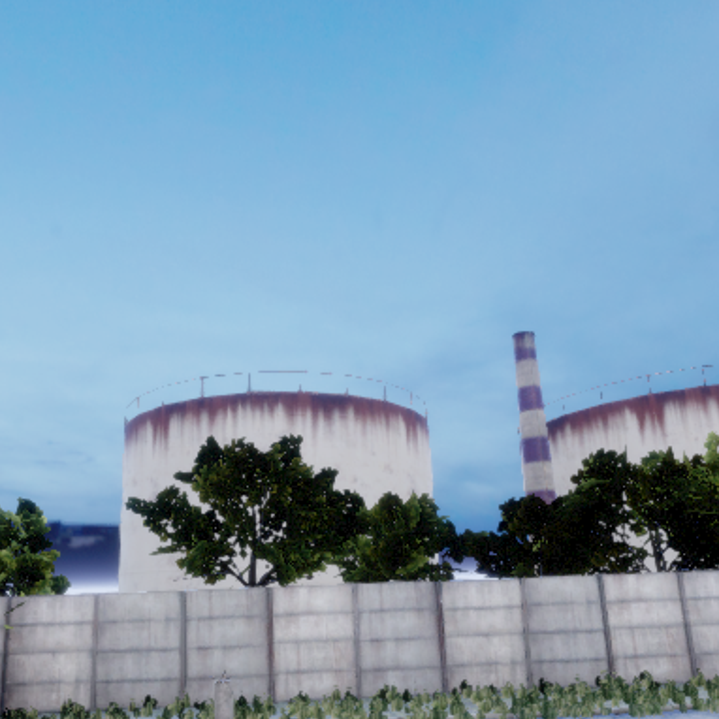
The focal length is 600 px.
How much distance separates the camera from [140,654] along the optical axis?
18146 millimetres

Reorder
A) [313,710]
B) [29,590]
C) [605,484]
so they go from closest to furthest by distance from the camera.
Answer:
1. [313,710]
2. [29,590]
3. [605,484]

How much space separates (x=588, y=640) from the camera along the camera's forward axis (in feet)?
65.6

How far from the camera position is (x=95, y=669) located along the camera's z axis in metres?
17.8

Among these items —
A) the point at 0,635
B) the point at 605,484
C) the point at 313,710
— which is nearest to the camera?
the point at 313,710

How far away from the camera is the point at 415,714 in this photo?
14855mm

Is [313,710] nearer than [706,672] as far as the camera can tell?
Yes

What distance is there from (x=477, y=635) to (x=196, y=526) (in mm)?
10990

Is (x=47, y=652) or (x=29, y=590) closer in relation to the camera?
(x=47, y=652)

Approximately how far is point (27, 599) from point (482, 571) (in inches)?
694

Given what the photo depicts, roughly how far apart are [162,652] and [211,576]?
365cm

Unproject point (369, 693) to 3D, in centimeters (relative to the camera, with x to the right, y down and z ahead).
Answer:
(32, 1120, 1857)

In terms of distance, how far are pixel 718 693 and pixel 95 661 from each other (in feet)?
63.7

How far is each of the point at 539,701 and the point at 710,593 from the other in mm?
8501

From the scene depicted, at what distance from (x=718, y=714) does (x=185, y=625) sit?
15.8 m

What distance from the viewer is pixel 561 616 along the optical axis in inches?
795

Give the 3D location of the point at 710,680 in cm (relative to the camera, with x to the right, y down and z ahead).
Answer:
(1119, 1039, 1857)

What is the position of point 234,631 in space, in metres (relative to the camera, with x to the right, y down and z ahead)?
(-4.22, 9.17, 18.71)

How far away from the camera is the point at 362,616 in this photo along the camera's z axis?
19445 mm

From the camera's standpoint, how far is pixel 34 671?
1765 centimetres

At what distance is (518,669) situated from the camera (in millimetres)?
19336

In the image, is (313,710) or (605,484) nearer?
(313,710)

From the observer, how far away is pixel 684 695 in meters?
17.6
